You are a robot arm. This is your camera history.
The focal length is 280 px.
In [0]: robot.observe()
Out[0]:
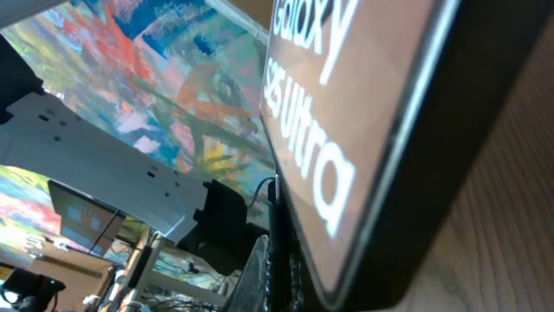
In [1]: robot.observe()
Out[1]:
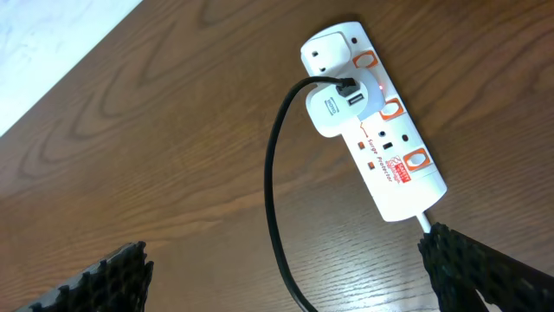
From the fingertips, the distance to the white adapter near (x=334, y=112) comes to 7.4 in.
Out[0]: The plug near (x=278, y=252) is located 0.7 in from the end effector's fingertips.
